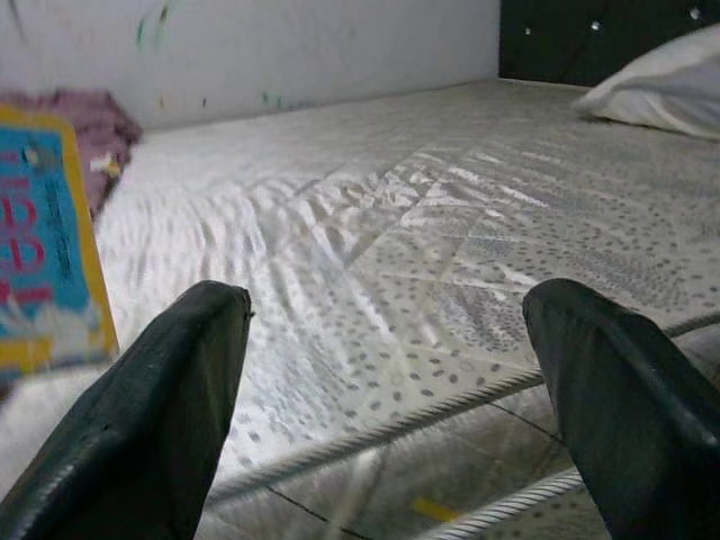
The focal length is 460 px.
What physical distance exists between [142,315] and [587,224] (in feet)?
1.541

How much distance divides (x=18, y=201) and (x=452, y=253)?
1.183 ft

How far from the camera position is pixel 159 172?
35.60 inches

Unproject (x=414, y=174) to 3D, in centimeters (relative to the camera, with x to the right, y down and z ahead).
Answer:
(8.5, -14.1, 72.3)

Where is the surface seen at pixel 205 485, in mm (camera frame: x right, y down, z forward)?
(-26, 37, 77)

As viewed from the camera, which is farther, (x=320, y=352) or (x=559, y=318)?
(x=320, y=352)

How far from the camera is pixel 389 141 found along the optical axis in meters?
0.945

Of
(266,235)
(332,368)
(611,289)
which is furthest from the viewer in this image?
(266,235)

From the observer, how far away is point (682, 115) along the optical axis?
79.6 cm

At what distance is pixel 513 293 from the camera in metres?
0.399

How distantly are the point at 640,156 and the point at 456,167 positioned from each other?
27.7 centimetres

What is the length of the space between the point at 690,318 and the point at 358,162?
0.583 m

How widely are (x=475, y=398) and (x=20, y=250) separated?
290 millimetres

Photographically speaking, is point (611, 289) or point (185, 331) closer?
point (185, 331)

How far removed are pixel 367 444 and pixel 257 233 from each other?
363 mm

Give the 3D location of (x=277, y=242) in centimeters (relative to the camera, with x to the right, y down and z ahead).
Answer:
(-9.8, -2.6, 54.7)

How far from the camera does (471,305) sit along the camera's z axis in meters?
0.387

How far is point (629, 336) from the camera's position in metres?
0.072

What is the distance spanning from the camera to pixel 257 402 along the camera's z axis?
31.4cm

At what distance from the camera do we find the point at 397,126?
1084 millimetres

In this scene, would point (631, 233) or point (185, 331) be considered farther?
point (631, 233)

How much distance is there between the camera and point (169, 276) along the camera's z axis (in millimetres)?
503

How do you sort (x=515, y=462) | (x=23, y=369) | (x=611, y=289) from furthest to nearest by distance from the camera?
(x=611, y=289), (x=515, y=462), (x=23, y=369)
